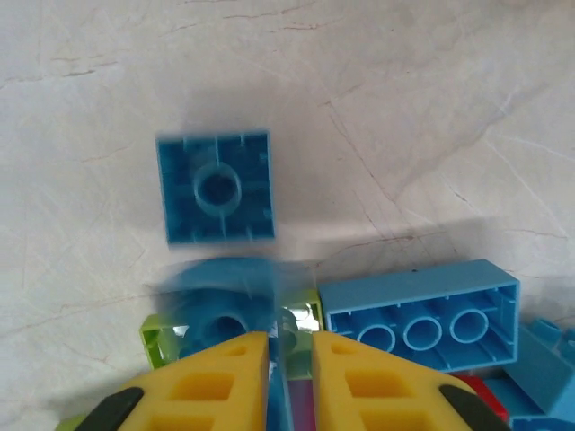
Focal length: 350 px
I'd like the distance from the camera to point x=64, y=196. Approx. 122 mm.
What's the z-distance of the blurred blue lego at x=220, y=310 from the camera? Approx. 122 mm.
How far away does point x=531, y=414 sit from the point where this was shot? Approx. 128 mm.
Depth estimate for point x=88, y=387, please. Approx. 143 mm.
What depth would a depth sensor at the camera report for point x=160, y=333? Approx. 125 mm.
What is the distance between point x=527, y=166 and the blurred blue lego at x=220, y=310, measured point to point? Approx. 122 mm.
